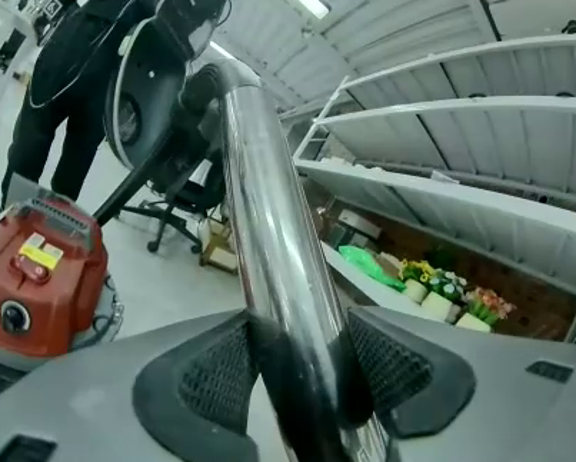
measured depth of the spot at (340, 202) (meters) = 1.97
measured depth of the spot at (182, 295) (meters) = 1.05
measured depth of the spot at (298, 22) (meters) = 2.13
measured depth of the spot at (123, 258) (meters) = 0.98
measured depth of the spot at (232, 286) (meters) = 1.45
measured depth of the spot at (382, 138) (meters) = 1.33
